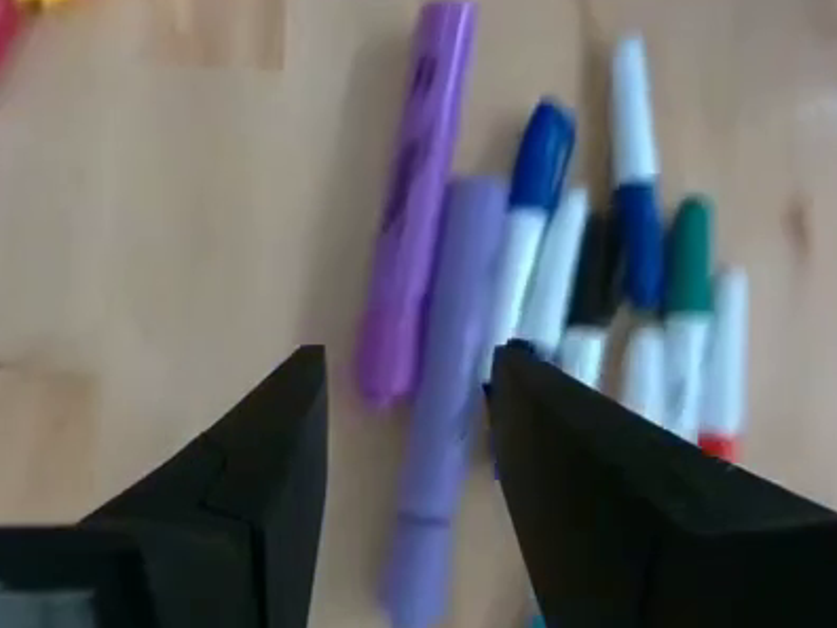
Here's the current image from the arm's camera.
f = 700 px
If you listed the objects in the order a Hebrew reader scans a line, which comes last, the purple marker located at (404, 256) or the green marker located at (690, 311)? The purple marker.
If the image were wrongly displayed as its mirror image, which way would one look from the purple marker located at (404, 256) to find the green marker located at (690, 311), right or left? Left.
